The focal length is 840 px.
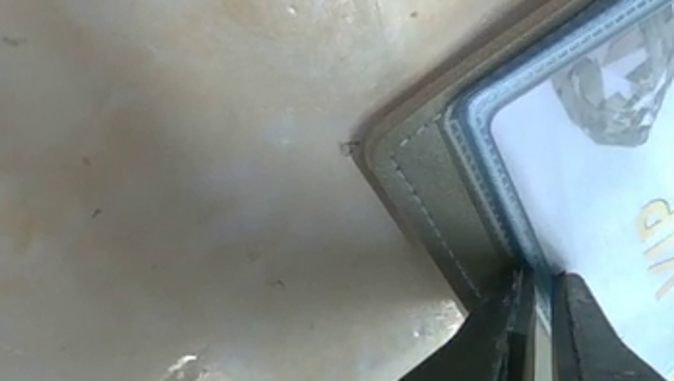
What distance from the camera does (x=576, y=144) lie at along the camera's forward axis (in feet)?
0.418

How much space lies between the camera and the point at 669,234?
0.479ft

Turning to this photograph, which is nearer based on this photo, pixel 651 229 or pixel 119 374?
pixel 119 374

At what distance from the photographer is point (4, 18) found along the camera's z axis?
0.096 metres

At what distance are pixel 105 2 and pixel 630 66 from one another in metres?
0.074

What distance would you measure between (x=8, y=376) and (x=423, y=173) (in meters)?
0.059

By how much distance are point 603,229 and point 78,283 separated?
81 mm

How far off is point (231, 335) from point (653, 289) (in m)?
0.078

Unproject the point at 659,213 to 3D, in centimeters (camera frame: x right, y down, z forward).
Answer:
(5.7, 0.4, 14.2)

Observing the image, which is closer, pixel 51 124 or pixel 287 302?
pixel 51 124

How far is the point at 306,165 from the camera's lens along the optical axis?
12.1cm

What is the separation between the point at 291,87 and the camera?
114 mm

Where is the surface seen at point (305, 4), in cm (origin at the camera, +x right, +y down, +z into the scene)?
(-0.4, -2.4, 11.0)

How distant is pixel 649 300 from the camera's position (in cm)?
15.4

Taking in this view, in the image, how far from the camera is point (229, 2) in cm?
10.5

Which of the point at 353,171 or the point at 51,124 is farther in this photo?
the point at 353,171

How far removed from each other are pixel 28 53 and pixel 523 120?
64mm

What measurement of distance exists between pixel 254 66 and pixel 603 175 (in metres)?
0.059

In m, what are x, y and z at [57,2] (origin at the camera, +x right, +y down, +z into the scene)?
(-0.029, -0.020, 0.098)

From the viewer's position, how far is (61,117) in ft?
0.340

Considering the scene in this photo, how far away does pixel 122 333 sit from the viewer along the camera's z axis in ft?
0.394
